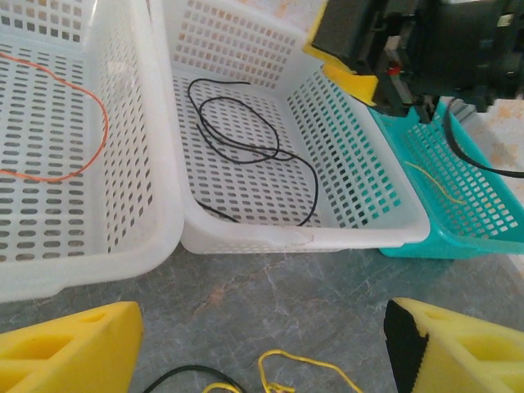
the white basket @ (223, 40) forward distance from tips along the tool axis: 41.6 cm
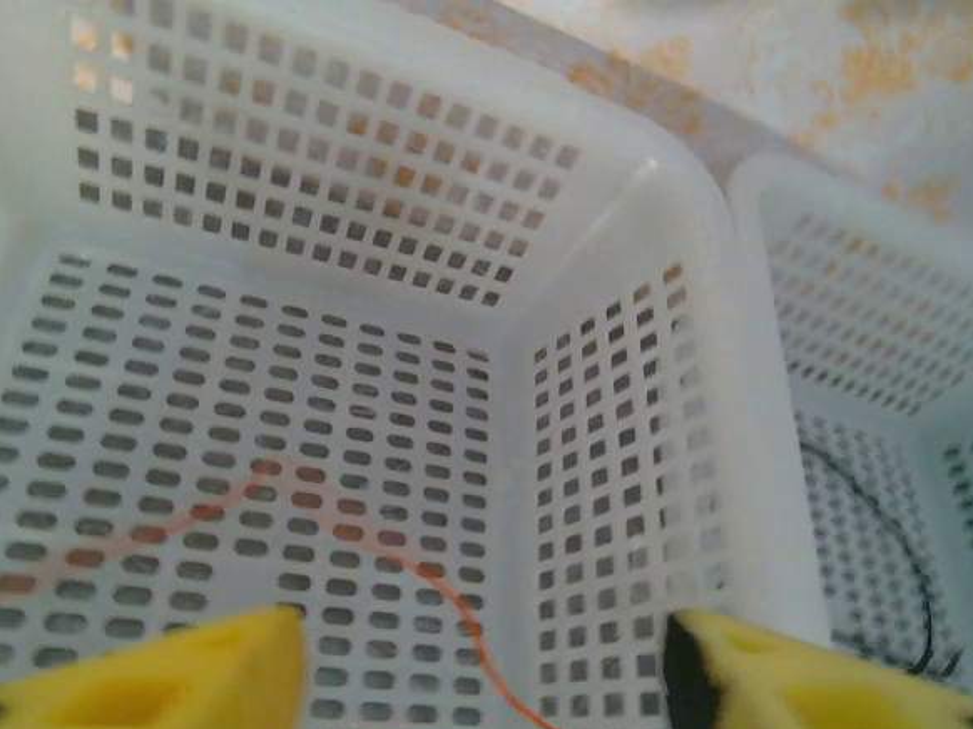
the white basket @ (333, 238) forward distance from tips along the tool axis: 18.7 cm
